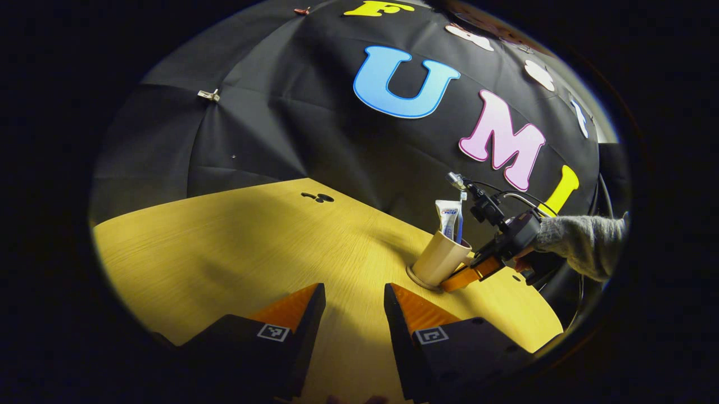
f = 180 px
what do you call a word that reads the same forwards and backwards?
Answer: It's called a palindrome, like "level".
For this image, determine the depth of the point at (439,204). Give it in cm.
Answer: 29.6 centimeters
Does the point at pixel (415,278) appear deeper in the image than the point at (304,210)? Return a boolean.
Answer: false
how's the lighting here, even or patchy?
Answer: Patchy, with the table lit in some areas and shadowed in others, and the frame's edges are black.
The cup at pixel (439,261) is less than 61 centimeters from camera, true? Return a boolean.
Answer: true
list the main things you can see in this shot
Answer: A wooden table, a cup holding a toothbrush and a toothpaste tube, two handheld grippers, a sleeved arm, and a black backdrop with colorful letters.
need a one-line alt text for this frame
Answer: Fisheye view of a gripper reaching toward a cup of toothbrushing supplies on a wooden table, with another gripper beside the cup.
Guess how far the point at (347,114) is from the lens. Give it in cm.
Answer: 53.8 centimeters
